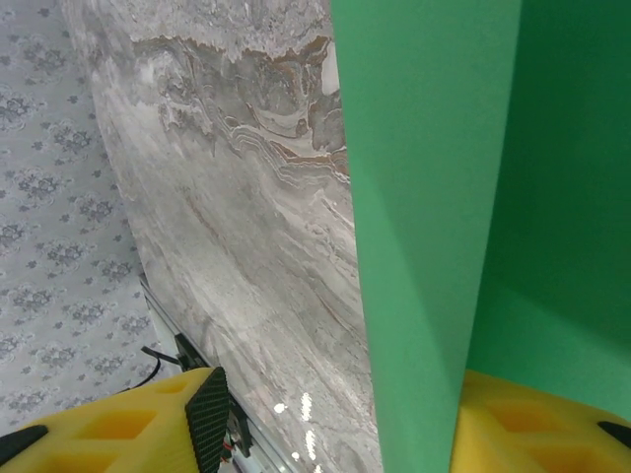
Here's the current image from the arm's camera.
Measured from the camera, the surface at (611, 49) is 74 mm away.
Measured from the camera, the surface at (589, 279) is 90 mm away.
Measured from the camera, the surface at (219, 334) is 382 mm away.
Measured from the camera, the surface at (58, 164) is 583 mm away.
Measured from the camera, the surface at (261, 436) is 381 mm away.
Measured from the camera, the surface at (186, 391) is 76 mm away.
